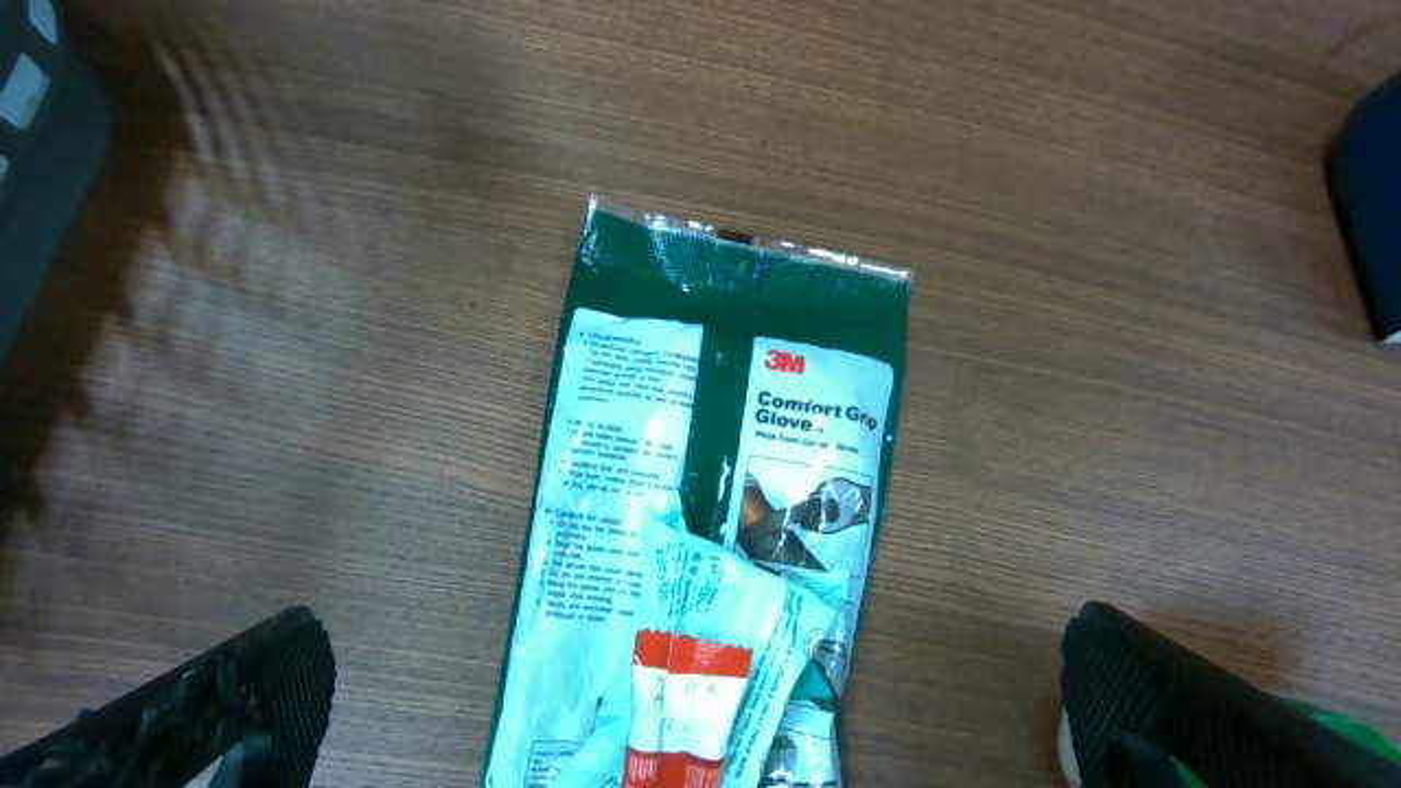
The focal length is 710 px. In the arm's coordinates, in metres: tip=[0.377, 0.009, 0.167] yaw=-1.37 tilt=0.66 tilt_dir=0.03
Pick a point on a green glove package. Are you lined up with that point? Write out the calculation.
Green glove package: pixel (716, 456)
Where the gripper would land if it went straight down: (647, 581)
Gap right in the picture ≈ 0.026 m
Gap up in the picture ≈ 0.044 m
Picture right, in the arm's axes = (cos(yaw), sin(yaw)) = (cos(-1.37), sin(-1.37)) = (0.199, -0.980)
Picture up, in the arm's axes = (-sin(yaw), cos(yaw)) = (0.980, 0.199)
Move = gap right × picture right + gap up × picture up = 0.026 × (0.199, -0.980) + 0.044 × (0.980, 0.199) = (0.048, -0.017) m
Target = tip + move = (0.377, 0.009) + (0.048, -0.017) = (0.425, -0.008) m
Distance to move = √(0.048² + (-0.017)²) = 0.051 m
Lined up (within 0.02 m)? 0.051 ≥ 0.02, so no
